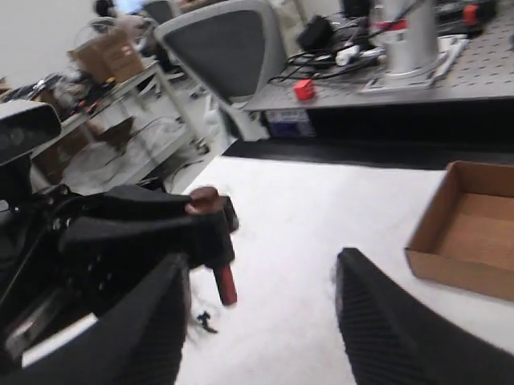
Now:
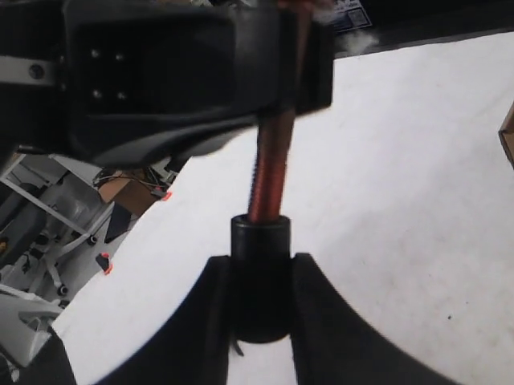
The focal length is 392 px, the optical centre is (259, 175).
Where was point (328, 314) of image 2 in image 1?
on the gripper
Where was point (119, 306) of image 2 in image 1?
hidden
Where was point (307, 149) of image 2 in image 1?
[350, 222]
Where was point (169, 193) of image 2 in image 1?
hidden
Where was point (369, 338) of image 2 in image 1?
on the gripper
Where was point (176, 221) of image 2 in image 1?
hidden
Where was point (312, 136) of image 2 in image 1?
[355, 211]
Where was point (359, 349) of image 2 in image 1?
on the gripper
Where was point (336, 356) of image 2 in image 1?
on the gripper
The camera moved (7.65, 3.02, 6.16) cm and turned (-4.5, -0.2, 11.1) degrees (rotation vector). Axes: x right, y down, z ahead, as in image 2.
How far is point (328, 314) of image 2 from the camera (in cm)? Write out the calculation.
In image 1: it moves with the camera, so can't triangulate
Estimated depth ≈ 8.5 cm
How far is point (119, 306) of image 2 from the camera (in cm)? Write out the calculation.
In image 1: hidden, so can't triangulate
Estimated depth ≈ 54.5 cm
